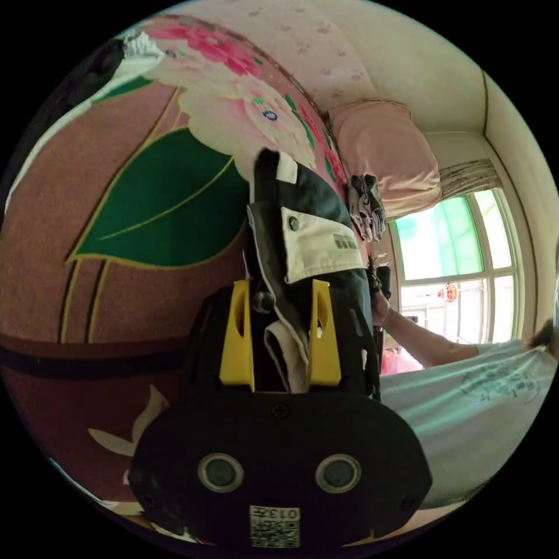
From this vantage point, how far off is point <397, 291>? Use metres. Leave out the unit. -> 1.365
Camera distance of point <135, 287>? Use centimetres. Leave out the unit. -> 9.1
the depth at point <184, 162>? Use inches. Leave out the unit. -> 5.0
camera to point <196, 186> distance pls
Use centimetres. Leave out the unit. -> 13.9
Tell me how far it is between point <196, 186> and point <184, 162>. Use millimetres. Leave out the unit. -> 32
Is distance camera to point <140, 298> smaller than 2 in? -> Nope
